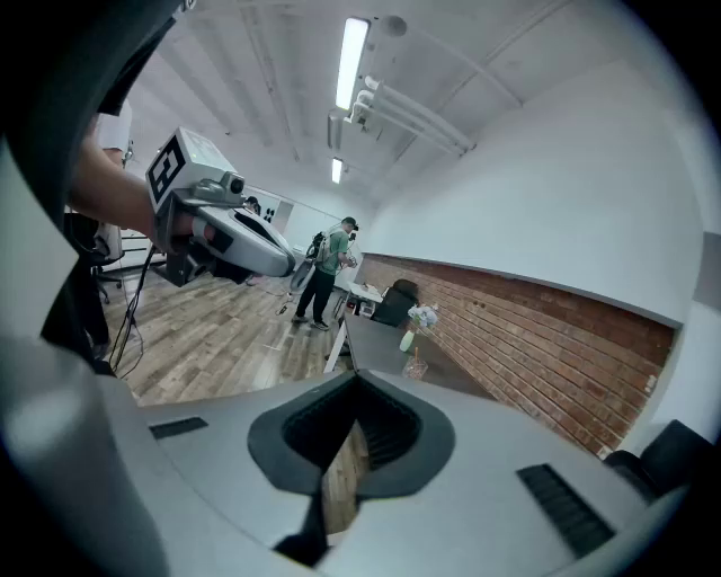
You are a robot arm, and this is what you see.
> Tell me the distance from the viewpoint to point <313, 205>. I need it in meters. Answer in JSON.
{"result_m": 4.58}
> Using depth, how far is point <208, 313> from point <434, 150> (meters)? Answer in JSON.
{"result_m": 3.73}
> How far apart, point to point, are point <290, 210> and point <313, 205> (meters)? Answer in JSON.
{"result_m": 0.71}
